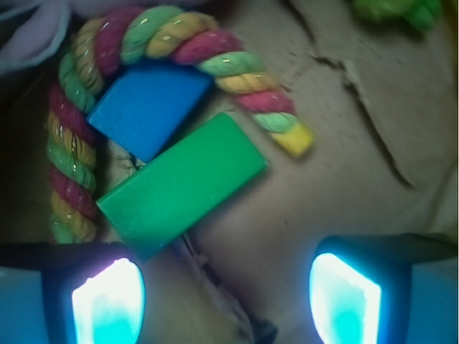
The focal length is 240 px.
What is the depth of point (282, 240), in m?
0.124
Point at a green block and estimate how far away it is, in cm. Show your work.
Location: (166, 197)
Edges: (118, 232), (248, 139)
Apparent span = √((248 - 118)² + (232 - 139)²) = 160 px
Physical span ≈ 6.5 cm
Depth = focal length · physical span / apparent span = 240 · 6.5 / 160 = 9.8 cm
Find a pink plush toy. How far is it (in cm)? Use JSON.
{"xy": [37, 39], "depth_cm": 8.1}
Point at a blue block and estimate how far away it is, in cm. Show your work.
Location: (147, 103)
Edges: (120, 76), (179, 123)
Apparent span = √((179 - 120)² + (123 - 76)²) = 75 px
Physical span ≈ 3.1 cm
Depth = focal length · physical span / apparent span = 240 · 3.1 / 75 = 9.9 cm
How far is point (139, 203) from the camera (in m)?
0.093
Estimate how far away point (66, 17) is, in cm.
8.1
